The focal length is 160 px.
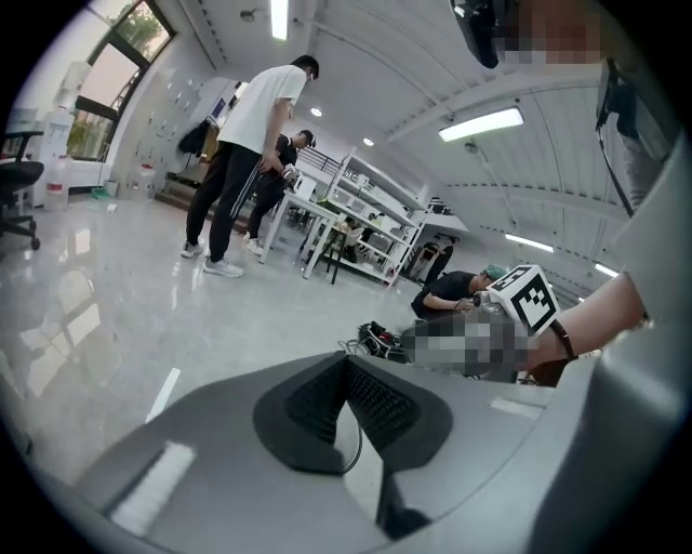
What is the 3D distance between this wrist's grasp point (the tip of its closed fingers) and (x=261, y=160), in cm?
123.5

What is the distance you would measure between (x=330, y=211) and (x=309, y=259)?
1.107m

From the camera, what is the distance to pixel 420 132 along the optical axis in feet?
7.488

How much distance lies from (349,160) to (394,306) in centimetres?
256.9

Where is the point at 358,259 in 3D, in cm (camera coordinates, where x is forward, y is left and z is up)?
(363.8, -31.9, 29.4)

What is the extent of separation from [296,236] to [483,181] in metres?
3.876

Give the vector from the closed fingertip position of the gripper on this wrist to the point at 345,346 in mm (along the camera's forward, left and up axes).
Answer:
(875, 0, -425)

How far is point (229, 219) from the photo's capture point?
3.027 ft

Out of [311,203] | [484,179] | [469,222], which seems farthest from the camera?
[469,222]

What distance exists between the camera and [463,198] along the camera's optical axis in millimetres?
3513

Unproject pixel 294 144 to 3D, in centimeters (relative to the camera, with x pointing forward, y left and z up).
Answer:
(167.7, 61.8, 159.4)

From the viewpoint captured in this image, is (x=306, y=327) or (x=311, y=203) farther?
(x=311, y=203)

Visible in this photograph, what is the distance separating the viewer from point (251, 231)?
1.783 metres

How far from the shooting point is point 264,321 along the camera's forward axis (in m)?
0.855

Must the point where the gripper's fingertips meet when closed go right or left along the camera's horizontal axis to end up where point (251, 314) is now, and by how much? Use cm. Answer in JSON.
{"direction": "left", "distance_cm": 54.6}

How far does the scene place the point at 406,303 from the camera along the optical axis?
2870mm

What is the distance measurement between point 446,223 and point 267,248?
5906 millimetres

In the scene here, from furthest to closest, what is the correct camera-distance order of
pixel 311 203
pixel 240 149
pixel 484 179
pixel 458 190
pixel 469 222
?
pixel 469 222
pixel 458 190
pixel 484 179
pixel 311 203
pixel 240 149

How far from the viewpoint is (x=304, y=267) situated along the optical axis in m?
2.154

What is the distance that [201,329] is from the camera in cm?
57.6

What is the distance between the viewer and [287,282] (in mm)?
1470

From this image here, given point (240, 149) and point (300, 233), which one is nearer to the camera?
point (240, 149)

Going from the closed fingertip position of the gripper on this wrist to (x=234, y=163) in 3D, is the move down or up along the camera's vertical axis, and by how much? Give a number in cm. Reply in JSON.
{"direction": "up", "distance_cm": 76.1}

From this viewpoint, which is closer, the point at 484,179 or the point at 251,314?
the point at 251,314

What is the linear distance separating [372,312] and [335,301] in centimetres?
45.5

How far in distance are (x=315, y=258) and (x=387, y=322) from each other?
104.5 centimetres

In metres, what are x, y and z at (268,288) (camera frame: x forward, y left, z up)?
(1.226, 0.602, -0.130)
